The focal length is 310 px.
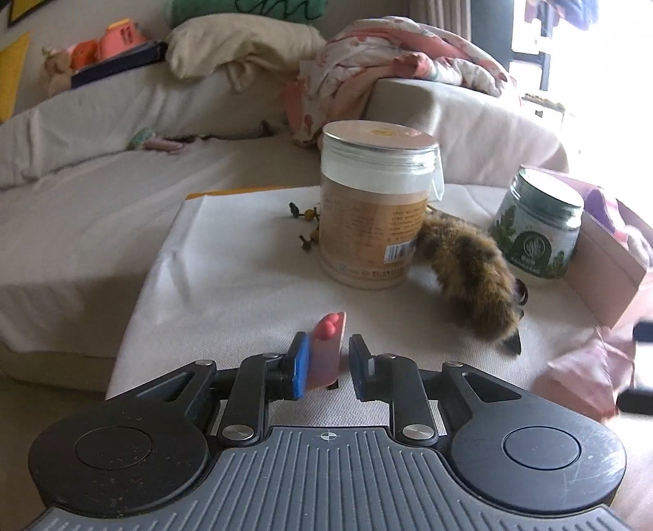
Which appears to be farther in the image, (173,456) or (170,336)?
(170,336)

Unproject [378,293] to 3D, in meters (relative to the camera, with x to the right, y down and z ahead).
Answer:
(0.035, 0.015, 0.210)

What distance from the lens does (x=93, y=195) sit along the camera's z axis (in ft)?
1.606

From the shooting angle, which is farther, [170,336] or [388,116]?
[388,116]

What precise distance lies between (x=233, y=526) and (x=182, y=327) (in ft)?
0.528

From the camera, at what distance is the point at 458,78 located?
446 millimetres

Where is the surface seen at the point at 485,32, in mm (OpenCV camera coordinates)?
(493, -747, 645)

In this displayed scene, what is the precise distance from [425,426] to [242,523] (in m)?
0.045

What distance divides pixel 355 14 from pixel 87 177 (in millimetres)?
1014

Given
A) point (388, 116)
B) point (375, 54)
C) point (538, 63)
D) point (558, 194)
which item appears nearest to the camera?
point (558, 194)

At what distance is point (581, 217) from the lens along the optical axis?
0.207 metres

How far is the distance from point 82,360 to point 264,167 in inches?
21.15

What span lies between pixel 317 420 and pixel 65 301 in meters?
0.474

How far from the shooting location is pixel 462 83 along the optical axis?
1.508 feet

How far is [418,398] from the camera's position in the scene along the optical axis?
75 millimetres

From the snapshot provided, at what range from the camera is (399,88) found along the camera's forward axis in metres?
0.400

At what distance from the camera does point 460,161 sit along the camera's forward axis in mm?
362

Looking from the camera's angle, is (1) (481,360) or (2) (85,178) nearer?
(1) (481,360)

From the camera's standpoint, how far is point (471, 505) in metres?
0.038

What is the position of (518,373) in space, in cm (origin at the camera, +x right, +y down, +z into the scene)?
(11.8, 6.4, 15.7)

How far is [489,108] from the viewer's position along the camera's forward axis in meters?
0.325

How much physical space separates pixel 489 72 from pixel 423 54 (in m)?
0.146

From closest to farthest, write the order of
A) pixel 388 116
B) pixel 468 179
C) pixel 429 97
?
pixel 429 97 < pixel 468 179 < pixel 388 116
